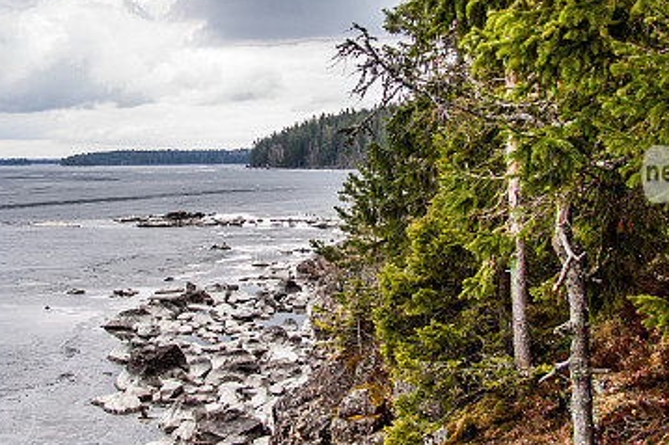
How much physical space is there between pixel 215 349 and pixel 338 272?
7.05 meters

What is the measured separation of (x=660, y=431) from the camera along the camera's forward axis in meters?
9.43

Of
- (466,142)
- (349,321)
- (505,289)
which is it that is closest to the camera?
(466,142)

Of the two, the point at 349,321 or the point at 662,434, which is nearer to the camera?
the point at 662,434

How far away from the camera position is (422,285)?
49.2 ft

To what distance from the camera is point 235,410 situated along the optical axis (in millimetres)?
23313

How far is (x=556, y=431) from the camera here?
1102cm

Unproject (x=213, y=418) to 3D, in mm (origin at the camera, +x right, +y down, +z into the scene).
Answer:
(-3720, 5917, 22479)

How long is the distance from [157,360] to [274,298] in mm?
15367

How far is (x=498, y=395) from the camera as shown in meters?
12.4

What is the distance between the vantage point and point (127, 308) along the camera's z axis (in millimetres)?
40843

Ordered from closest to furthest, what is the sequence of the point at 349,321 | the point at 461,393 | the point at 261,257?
the point at 461,393, the point at 349,321, the point at 261,257

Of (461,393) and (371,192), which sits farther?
(371,192)

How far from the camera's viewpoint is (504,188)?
9647 millimetres

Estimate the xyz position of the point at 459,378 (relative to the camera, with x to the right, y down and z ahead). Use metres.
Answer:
(2.16, 2.70, 12.96)

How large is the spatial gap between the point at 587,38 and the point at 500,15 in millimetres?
590

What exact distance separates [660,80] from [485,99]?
2.96 metres

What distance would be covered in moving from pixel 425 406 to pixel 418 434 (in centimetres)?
55

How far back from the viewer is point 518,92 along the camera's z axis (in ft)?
20.5

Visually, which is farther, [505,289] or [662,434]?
[505,289]

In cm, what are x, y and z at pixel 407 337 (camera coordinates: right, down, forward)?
(145, 231, 1498)

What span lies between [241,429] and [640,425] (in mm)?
14097

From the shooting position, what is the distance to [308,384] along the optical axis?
80.3 ft
